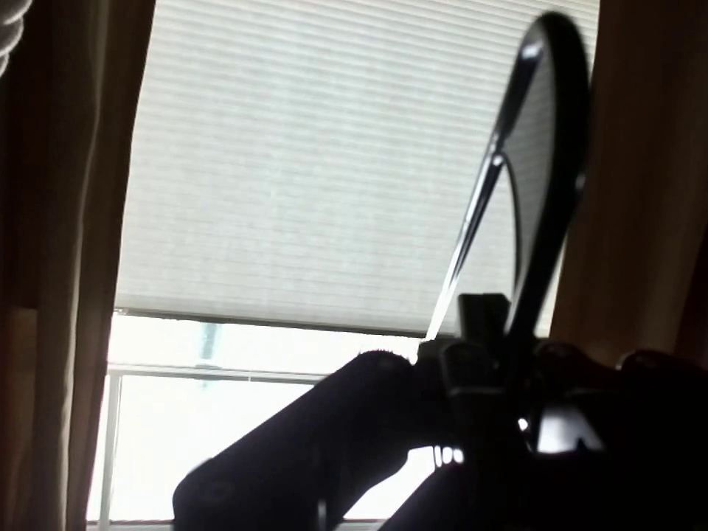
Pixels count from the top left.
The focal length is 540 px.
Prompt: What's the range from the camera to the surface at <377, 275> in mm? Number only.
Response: 1103

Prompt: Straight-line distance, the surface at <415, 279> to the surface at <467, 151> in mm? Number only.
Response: 282

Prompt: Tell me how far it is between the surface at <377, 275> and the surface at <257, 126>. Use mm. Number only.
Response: 369

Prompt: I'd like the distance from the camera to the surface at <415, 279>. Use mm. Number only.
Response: 1119

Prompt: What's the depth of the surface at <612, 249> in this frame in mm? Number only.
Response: 1015

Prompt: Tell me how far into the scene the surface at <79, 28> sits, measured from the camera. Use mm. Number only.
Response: 760

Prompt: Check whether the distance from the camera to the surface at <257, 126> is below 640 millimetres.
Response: no

